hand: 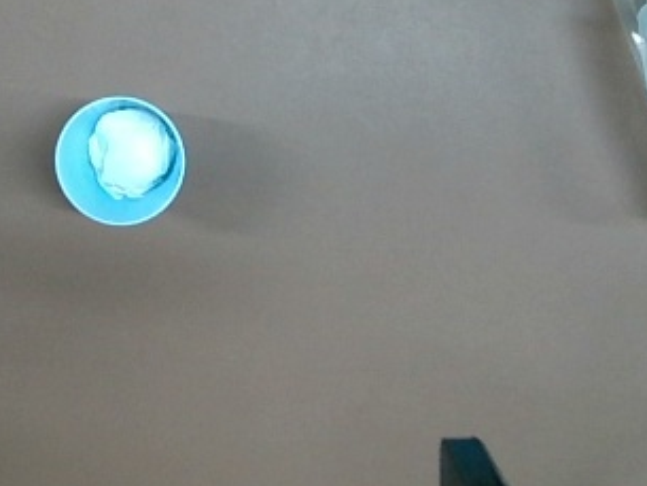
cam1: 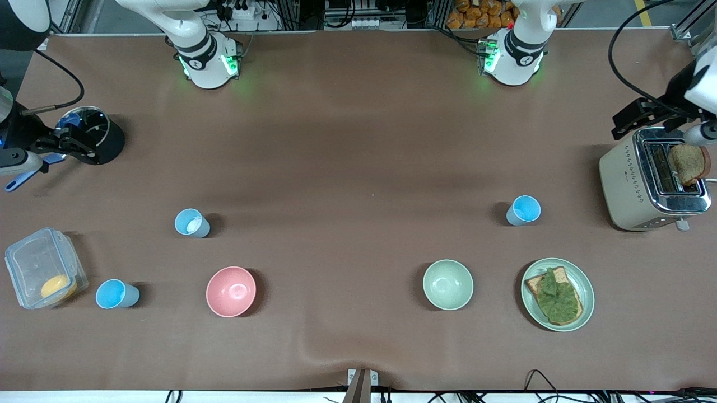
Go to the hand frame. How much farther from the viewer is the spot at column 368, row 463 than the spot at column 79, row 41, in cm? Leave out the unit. 8.5
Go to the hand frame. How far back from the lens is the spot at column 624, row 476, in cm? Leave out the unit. 64.4
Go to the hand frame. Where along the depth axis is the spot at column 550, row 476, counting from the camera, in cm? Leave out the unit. 63.8
